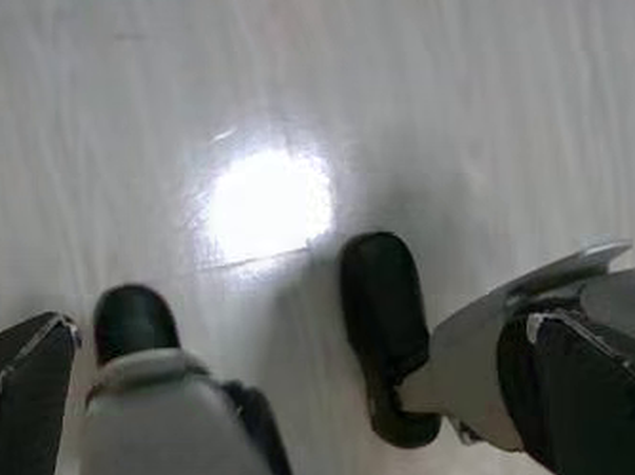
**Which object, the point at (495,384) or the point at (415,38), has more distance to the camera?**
The point at (415,38).

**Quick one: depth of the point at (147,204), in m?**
0.642 m.

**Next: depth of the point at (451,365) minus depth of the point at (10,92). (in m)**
-0.167 m.

